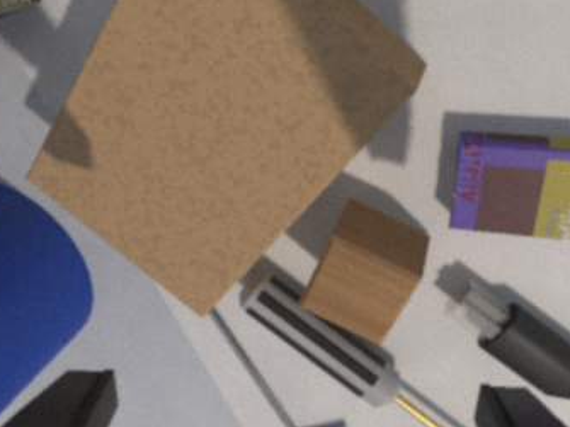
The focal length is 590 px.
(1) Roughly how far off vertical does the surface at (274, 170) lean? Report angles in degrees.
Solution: ~90 deg
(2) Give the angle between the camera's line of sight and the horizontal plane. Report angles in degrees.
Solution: ~59 deg
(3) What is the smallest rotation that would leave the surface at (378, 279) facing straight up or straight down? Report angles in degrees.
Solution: ~0 deg
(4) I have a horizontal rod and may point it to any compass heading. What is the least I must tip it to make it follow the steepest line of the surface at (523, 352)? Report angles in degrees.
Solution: ~2 deg
